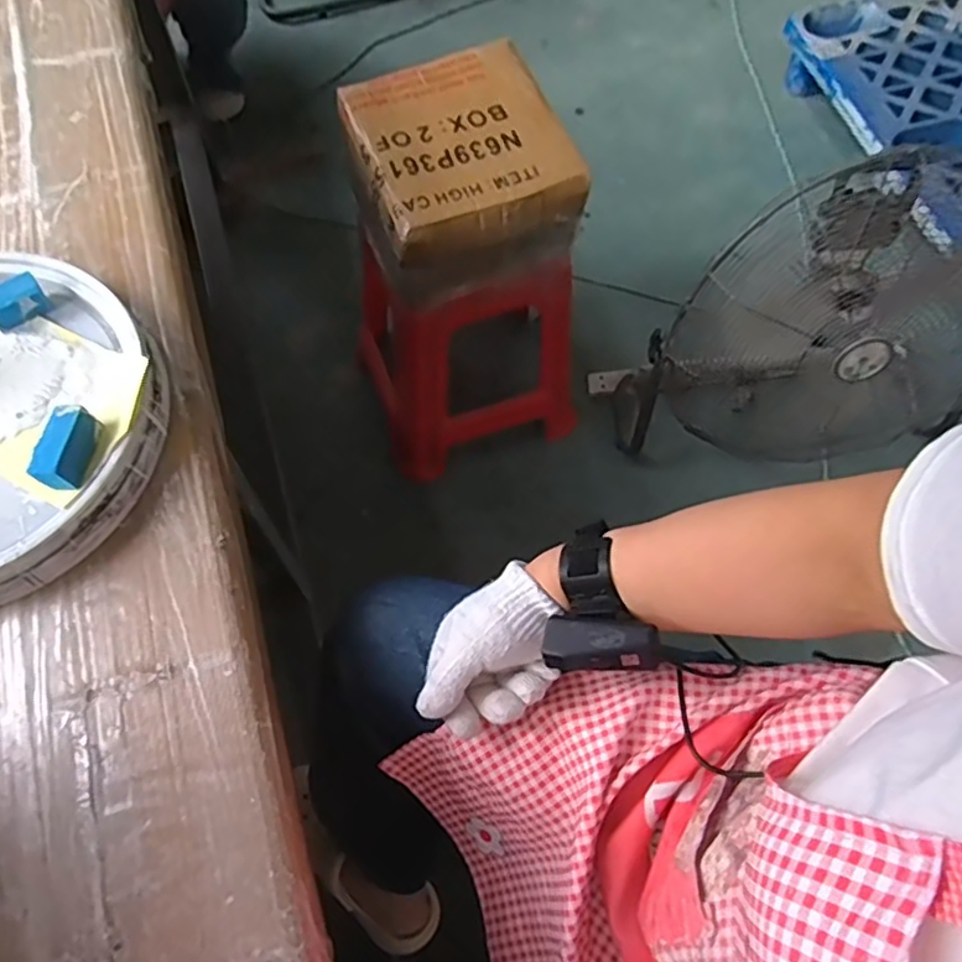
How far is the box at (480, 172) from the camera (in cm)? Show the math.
Edges: (428, 61), (505, 276)
True size: about 32.4 cm
Apparent size = sqrt((505 - 428)^2 + (276 - 61)^2) = 228 px
Focal length: about 710 px
Depth = focal length * true size / apparent size = 710 * 32.4 / 228 = 100.9 cm
